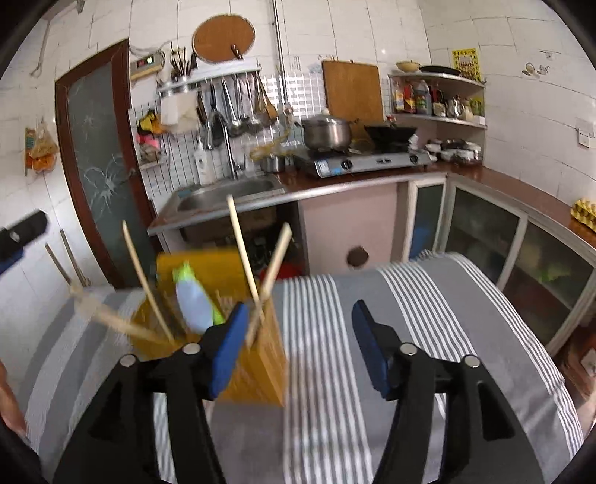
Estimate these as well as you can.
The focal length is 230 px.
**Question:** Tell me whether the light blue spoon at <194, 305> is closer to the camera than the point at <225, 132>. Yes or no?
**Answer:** yes

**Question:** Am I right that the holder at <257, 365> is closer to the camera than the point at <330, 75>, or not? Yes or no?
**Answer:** yes

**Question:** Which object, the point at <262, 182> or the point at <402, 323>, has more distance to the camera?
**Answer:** the point at <262, 182>

